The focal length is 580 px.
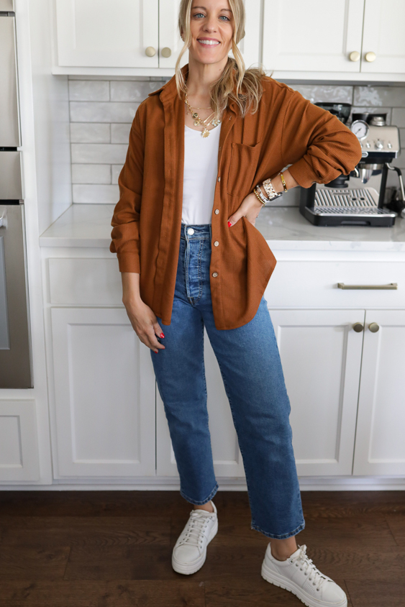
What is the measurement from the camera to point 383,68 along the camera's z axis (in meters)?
1.97

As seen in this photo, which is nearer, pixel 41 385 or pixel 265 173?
pixel 265 173

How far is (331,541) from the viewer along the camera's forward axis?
1873 mm

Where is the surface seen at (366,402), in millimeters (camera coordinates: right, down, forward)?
(552, 332, 1967)

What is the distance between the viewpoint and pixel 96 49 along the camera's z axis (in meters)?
1.92

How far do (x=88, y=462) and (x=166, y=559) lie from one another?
442 millimetres

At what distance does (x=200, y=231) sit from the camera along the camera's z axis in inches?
56.7

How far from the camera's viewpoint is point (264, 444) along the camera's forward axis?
1.53 meters

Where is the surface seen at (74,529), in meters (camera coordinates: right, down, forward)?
(-0.42, 0.74, 1.93)

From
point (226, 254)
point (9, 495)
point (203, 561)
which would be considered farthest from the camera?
point (9, 495)

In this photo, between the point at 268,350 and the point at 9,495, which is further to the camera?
the point at 9,495

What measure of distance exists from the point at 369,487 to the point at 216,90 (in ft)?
5.00

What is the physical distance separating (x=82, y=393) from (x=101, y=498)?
0.42 meters

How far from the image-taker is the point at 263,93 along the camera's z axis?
141 cm

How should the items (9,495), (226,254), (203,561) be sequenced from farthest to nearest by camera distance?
(9,495) → (203,561) → (226,254)

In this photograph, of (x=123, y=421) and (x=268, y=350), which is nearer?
(x=268, y=350)

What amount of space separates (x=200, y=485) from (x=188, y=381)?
38 cm

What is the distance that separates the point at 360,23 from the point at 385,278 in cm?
86

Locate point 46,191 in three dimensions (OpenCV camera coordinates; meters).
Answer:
(-0.51, -0.37, 1.91)

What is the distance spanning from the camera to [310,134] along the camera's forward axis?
1405 mm

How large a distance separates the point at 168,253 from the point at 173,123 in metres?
0.32

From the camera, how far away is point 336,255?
183 centimetres

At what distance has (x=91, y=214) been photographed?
2158 mm
